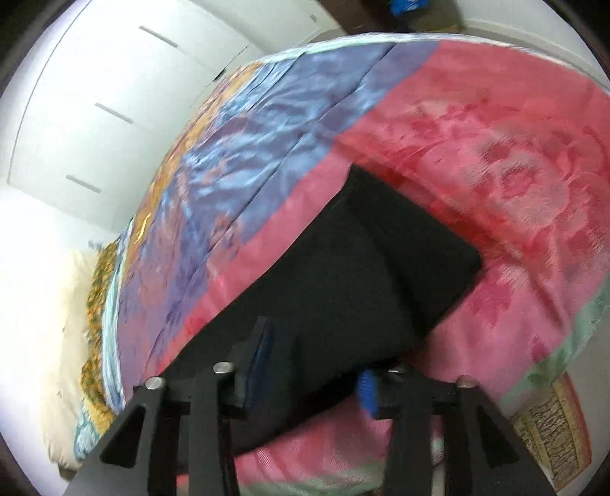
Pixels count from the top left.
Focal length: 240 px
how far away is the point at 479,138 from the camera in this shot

10.0 centimetres

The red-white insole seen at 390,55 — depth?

I'd need a view that shows the red-white insole, and this one doesn't.

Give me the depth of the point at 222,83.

98.2 centimetres

